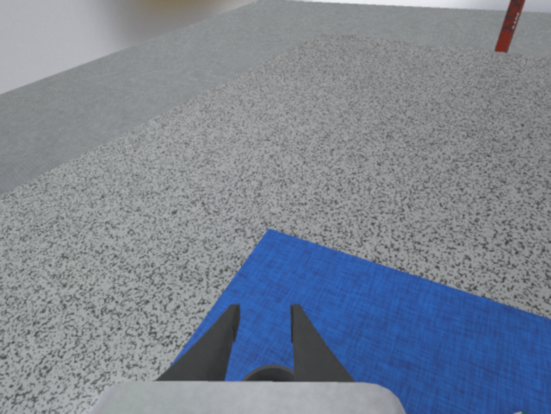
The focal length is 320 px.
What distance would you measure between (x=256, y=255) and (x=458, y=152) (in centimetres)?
43.8

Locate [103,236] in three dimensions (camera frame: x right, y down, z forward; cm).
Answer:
(-30.2, 5.2, 56.3)

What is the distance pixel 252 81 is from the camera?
995 millimetres

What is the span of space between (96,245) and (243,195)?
26.6cm

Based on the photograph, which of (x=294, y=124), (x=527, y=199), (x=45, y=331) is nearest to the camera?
(x=45, y=331)

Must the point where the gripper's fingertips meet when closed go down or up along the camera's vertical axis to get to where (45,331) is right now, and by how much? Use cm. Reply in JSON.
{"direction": "down", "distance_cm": 11.7}

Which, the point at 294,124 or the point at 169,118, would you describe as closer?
the point at 294,124

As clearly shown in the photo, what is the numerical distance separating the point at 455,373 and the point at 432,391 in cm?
3.3

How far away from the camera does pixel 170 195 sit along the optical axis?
626 millimetres

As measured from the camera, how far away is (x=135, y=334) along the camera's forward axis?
0.42 meters

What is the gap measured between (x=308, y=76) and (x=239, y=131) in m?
0.34

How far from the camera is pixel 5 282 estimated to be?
0.51m

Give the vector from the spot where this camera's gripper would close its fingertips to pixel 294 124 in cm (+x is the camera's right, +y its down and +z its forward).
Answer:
(5.0, -25.1, 60.4)

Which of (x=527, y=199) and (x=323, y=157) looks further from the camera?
(x=323, y=157)

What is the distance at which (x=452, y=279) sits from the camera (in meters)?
0.42

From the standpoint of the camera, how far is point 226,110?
2.846 ft

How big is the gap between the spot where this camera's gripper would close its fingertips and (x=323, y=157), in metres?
0.53

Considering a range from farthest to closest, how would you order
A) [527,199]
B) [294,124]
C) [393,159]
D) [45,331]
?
1. [294,124]
2. [393,159]
3. [527,199]
4. [45,331]

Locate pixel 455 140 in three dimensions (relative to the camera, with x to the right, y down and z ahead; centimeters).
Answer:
(36.2, -13.4, 64.4)

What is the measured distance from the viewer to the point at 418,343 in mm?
365

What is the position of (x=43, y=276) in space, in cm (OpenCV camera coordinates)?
(-37.1, 11.1, 51.3)

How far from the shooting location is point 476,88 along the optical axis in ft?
2.59

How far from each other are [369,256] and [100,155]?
2.192 feet

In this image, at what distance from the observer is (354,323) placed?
392 millimetres

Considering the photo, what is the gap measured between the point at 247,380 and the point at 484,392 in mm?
242

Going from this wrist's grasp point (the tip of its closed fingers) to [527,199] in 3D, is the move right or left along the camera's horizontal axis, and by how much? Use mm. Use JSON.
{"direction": "right", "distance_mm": 403}
